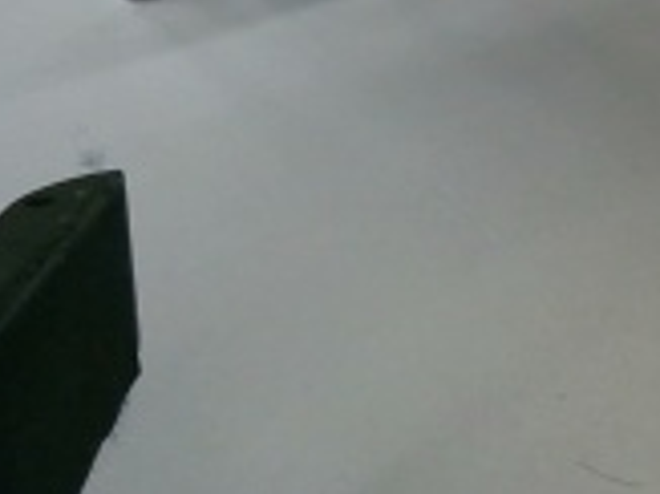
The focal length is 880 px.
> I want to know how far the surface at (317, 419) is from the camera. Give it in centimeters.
about 19.7 centimeters
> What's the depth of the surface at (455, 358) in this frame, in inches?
about 8.3 inches
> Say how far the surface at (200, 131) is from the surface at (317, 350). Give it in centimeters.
about 8.3 centimeters
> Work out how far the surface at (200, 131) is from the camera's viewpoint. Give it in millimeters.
about 258 millimeters
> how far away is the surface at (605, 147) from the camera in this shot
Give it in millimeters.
about 273 millimeters
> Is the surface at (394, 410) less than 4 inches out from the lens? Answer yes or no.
no
